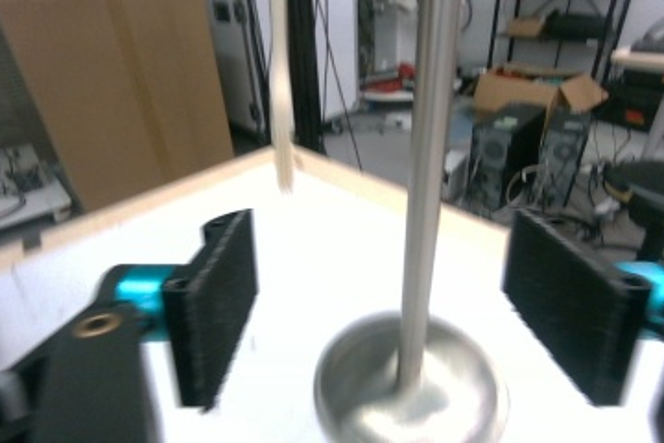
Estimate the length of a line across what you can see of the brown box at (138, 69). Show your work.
Real size ~ 76.0 cm
Endpoints: (37, 107), (211, 42)
Size in the image = sqrt((211 - 37)**2 + (107 - 42)**2) = 186 px
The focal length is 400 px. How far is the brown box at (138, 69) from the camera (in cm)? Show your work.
Depth = focal length * real size / size in the image = 400 * 76.0 / 186 = 163.4 cm
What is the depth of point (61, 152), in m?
1.611
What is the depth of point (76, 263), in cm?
47.2
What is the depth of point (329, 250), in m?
0.469
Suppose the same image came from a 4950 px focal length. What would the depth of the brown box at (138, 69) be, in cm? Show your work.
Depth = focal length * real size / size in the image = 4950 * 76.0 / 186 = 2022.6 cm
